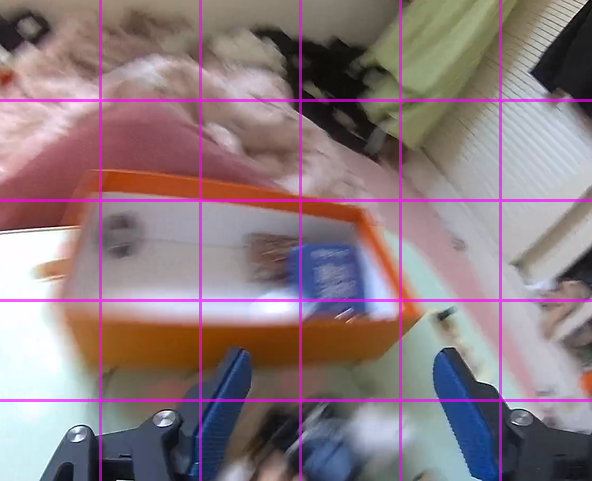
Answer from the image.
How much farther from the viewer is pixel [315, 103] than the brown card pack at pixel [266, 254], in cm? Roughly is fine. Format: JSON {"result_cm": 77}
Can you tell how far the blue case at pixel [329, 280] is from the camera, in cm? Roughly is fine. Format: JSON {"result_cm": 25}
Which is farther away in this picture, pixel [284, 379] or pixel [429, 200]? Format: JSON {"result": "pixel [429, 200]"}
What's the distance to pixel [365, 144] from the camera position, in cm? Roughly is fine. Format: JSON {"result_cm": 103}
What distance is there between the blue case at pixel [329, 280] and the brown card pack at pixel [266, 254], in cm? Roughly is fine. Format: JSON {"result_cm": 6}
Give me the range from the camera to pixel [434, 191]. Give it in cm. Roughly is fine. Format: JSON {"result_cm": 97}
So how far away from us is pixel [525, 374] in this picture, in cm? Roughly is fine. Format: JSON {"result_cm": 59}
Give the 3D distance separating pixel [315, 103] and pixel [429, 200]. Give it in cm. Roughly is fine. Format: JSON {"result_cm": 51}
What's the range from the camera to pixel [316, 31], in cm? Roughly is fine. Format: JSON {"result_cm": 110}
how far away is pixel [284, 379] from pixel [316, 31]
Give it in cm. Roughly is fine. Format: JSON {"result_cm": 129}
